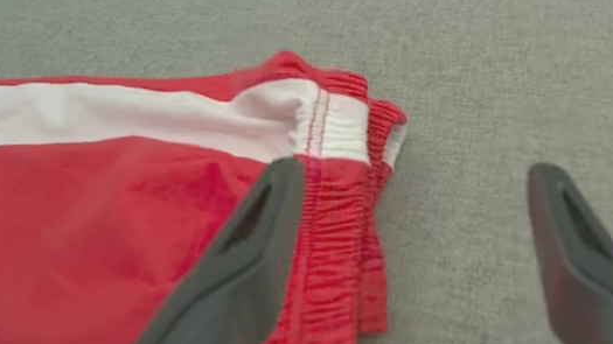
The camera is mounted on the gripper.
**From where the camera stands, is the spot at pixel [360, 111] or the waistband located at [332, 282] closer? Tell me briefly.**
The waistband located at [332, 282] is nearer the lens.

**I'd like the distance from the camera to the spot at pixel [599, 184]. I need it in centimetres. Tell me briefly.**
The camera is 18.5 centimetres from the spot at pixel [599, 184].

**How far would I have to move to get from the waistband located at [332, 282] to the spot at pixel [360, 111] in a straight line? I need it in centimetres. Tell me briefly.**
Roughly 5.3 centimetres.

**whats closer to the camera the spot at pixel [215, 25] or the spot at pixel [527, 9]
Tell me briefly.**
The spot at pixel [527, 9] sits closer.

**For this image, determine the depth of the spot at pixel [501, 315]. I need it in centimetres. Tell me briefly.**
Roughly 16.6 centimetres from the viewpoint.

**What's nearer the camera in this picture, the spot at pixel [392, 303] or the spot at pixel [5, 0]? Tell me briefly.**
Pretty sure it's the spot at pixel [392, 303].

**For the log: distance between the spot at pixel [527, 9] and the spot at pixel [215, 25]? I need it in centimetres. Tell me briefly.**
I get 15.6 centimetres.

